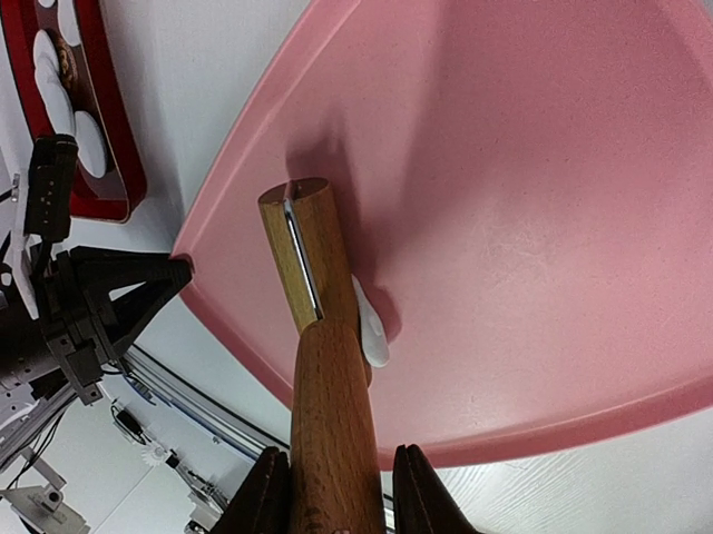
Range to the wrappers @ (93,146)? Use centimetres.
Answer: 23 centimetres
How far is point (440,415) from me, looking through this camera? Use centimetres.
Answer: 21 centimetres
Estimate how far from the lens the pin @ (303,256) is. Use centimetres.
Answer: 14 centimetres
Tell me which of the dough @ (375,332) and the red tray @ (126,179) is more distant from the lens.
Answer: The red tray
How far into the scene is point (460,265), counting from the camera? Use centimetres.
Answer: 15 centimetres
